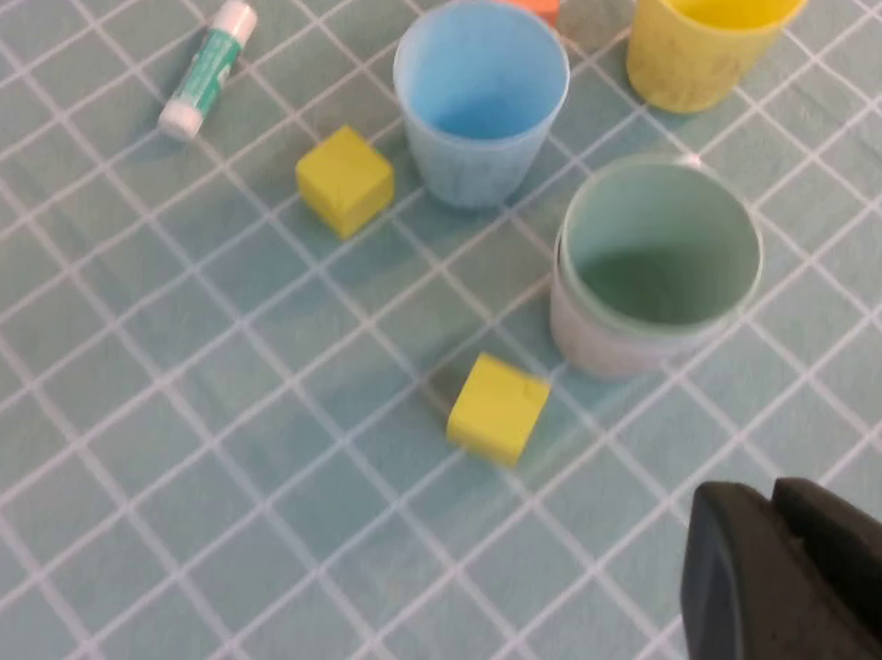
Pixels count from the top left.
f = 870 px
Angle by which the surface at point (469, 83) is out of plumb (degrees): 7
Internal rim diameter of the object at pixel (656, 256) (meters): 0.069
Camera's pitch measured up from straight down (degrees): 20
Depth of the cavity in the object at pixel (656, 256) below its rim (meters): 0.094
